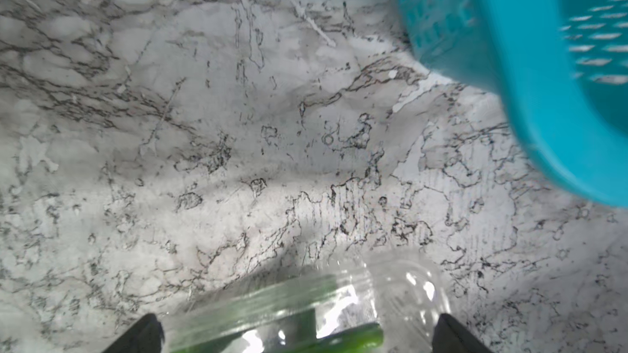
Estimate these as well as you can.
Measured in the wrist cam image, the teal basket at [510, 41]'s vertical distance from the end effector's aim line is eight centimetres up.
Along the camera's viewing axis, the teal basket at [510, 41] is five centimetres out.
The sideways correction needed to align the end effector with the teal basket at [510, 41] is four centimetres right.
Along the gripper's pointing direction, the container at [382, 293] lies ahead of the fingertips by six centimetres.
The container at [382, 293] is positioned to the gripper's right.
